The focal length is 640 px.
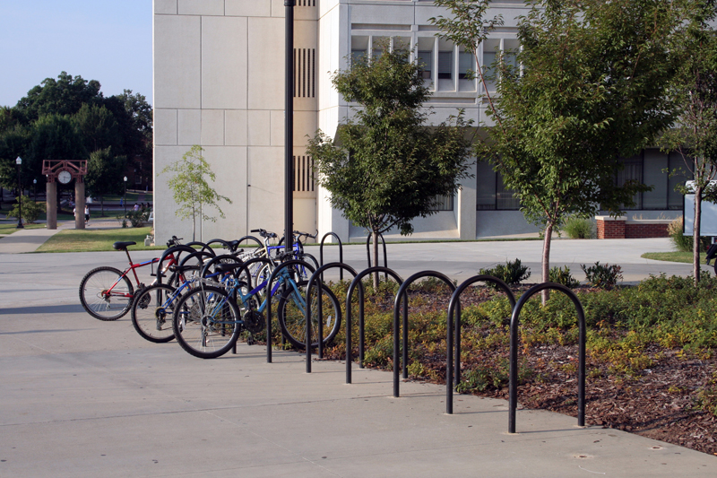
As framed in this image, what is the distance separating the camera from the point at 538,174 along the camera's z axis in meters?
8.66

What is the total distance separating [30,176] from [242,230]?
49.4 m

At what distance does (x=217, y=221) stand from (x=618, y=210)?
71.3ft

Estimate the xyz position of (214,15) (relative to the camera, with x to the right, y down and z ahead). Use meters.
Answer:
(-6.24, -9.68, 27.92)

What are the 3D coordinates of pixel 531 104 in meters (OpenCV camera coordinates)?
(2.29, -1.77, 8.48)

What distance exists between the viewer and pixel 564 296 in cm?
814

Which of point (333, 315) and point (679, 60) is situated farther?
point (679, 60)

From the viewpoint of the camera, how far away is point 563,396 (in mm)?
5332

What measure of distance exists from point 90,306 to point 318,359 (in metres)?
4.32

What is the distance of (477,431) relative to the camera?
4.63 meters

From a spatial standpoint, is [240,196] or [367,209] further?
[240,196]

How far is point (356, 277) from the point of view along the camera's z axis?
6.13 m

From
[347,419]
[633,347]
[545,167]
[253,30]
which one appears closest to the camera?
[347,419]

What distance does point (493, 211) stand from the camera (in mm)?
29219

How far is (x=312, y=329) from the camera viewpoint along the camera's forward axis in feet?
23.5

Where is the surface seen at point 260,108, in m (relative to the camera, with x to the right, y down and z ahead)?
(-4.33, -5.77, 28.38)

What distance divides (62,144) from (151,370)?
7017 cm

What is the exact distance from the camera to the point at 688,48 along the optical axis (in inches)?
370

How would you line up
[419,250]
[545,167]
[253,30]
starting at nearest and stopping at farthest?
1. [545,167]
2. [419,250]
3. [253,30]

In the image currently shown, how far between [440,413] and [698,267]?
7.66 m

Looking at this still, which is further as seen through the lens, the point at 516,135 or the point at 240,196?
the point at 240,196

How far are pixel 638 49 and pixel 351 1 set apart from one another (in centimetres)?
1862

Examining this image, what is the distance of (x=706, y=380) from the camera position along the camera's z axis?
17.9 ft
